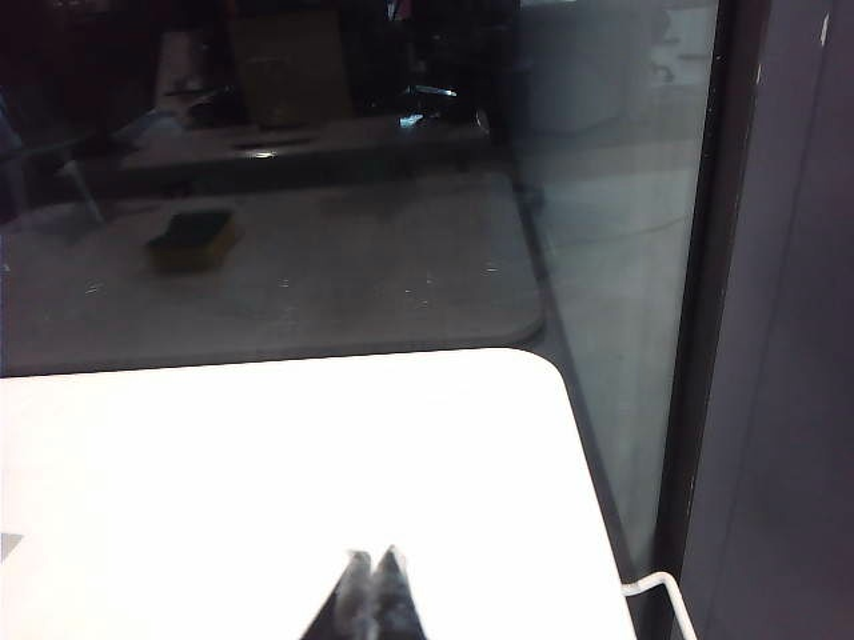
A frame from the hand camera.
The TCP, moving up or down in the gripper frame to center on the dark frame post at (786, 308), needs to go 13.0 cm down.
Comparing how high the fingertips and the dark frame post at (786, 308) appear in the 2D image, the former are lower.
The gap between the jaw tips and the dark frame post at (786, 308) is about 40.6 cm.
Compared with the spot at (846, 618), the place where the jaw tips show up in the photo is higher.
